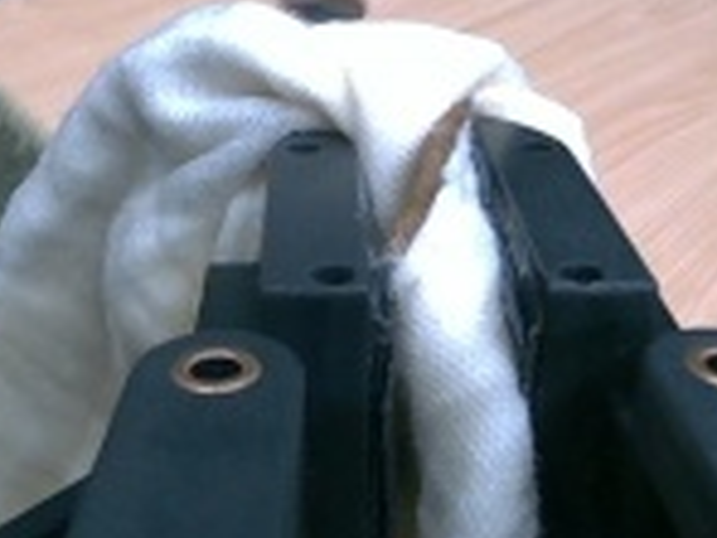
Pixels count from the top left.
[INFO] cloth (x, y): (157, 249)
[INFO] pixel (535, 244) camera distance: 8.8 centimeters.
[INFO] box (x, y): Not visible.
